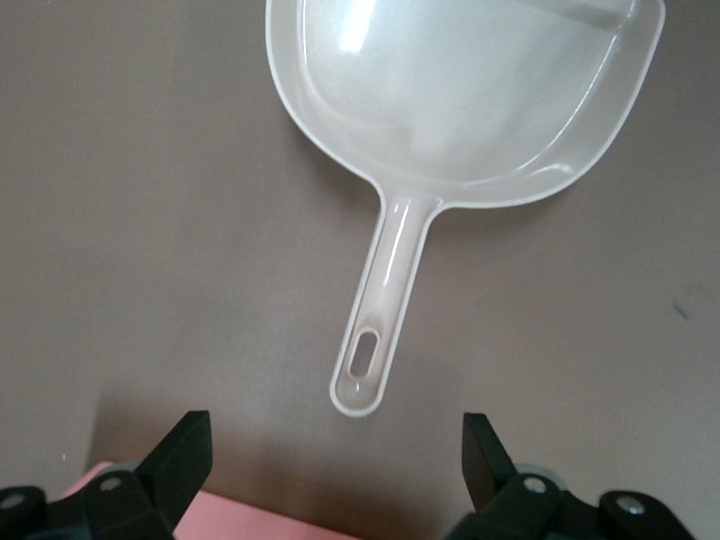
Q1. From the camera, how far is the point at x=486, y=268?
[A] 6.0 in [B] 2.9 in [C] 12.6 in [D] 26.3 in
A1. C

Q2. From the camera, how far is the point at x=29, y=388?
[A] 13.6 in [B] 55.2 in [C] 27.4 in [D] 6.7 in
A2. A

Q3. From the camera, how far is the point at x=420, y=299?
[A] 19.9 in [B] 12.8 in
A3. B

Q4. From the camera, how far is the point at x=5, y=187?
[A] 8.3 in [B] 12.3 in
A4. B

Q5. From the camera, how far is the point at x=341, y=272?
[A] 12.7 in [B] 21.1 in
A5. A

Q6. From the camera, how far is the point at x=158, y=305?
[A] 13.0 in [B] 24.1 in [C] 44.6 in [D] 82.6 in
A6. A

